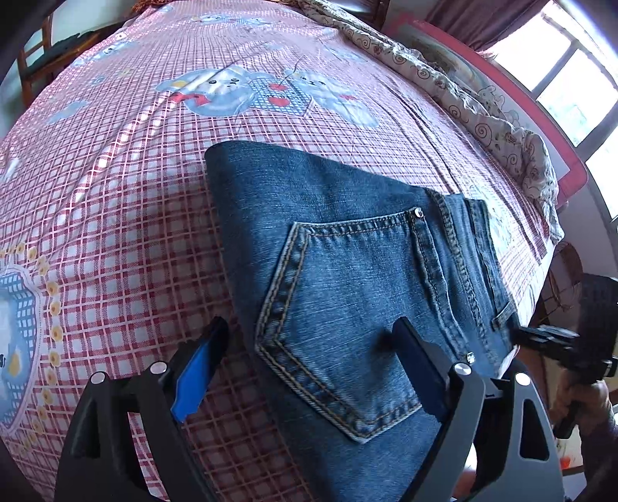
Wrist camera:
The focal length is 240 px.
Operator: Which is closest to the camera between pixel (275, 244) and pixel (184, 220)?
Robot: pixel (275, 244)
Operator: please estimate depth for pixel (256, 217)
(in centimetres)
Robot: around 10.9 centimetres
Operator: what depth is pixel (142, 111) at
(in centimetres)
Robot: around 15.8 centimetres
Operator: Find the depth of the checked bedspread seen at (116, 193). (in centimetres)
Robot: around 12.0 centimetres
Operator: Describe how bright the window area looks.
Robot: Very bright, overexposed
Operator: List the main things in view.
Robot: Jeans, checked bedspread, black grippers, window, curtain, chair
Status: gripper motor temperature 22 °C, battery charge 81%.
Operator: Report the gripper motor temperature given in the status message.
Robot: The gripper motor temperature is 22 °C.
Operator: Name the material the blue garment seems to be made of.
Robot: Denim
